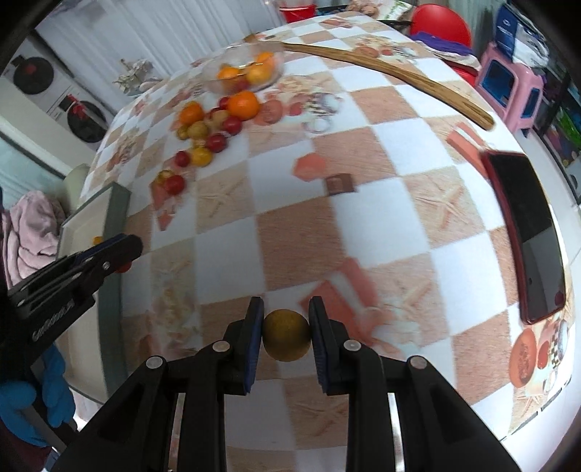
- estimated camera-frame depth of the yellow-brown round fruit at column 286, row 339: 100 mm
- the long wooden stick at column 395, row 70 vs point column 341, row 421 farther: the long wooden stick at column 395, row 70
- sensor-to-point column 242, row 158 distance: 215 mm
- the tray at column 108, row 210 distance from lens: 219 mm
